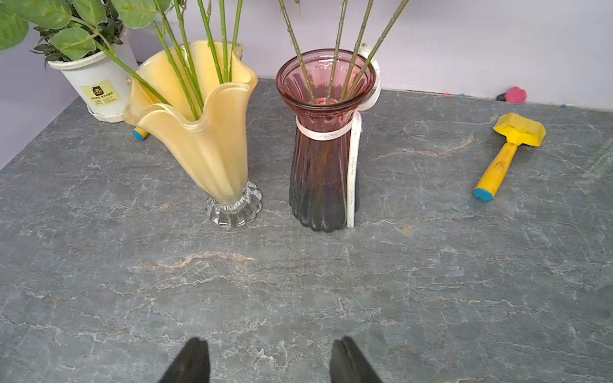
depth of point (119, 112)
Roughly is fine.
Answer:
61 centimeters.
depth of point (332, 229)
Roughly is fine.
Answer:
44 centimeters.
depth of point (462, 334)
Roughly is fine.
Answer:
37 centimeters.
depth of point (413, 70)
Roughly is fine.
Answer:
61 centimeters.
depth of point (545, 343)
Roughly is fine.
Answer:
37 centimeters.
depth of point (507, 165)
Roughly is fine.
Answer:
50 centimeters.
